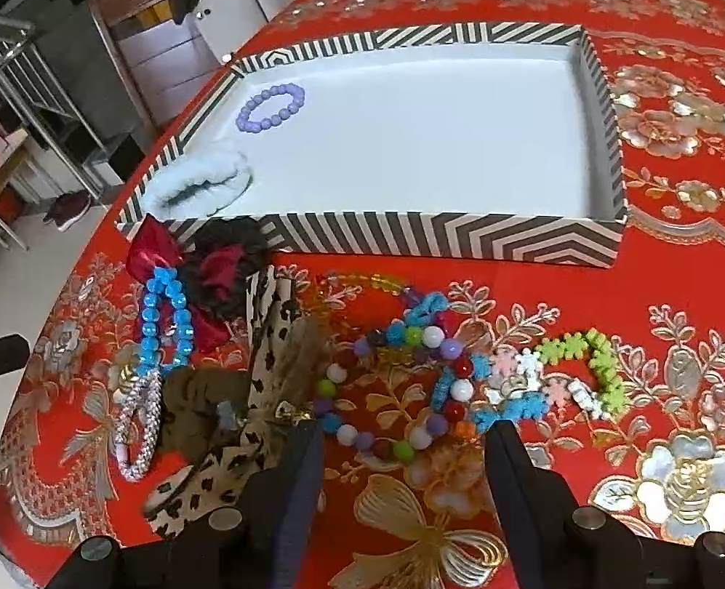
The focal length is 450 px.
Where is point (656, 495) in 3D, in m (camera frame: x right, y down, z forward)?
(0.120, 0.082, 0.142)

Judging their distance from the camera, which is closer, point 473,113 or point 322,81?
point 473,113

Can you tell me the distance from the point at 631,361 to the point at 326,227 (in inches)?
6.56

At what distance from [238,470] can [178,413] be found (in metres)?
0.056

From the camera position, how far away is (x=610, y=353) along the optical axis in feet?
0.587

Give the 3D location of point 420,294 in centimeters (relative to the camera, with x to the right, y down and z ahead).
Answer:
(2.9, 0.0, 22.7)

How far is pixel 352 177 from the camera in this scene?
293 millimetres

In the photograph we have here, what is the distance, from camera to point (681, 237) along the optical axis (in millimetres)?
203

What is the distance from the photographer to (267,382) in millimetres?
205

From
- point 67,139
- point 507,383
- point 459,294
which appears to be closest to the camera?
point 507,383

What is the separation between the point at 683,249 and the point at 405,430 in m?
0.179

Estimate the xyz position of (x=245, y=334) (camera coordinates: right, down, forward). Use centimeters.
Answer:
(-6.5, 2.2, 24.3)

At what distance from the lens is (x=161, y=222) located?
0.265 m

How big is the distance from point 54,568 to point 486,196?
0.358 metres

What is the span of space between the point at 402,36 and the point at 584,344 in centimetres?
30.4

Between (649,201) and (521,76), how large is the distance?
0.513ft

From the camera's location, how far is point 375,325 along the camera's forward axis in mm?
227

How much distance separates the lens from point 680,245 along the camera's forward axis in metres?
0.201

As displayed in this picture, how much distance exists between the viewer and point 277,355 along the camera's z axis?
0.701ft

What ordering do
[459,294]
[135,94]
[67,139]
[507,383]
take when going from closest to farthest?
[507,383] < [459,294] < [135,94] < [67,139]

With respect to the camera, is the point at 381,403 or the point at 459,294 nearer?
the point at 381,403

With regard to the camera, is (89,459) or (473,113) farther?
(473,113)

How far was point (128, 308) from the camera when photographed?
0.294m
